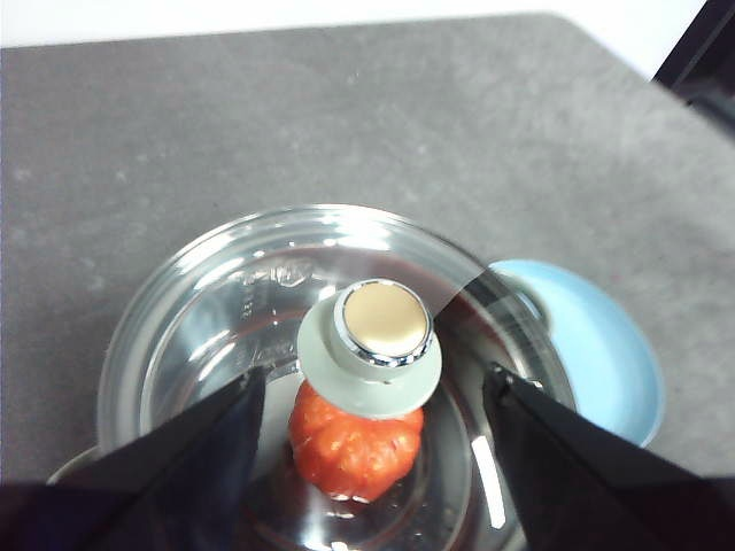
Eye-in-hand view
[INFO] the lid near (x=221, y=310) left or right of hand: left
[INFO] lateral move to align with the blue plate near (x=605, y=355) (centimetres): 21.6 right
[INFO] the blue plate along-axis offset from the gripper tips (centimetres): 32.2
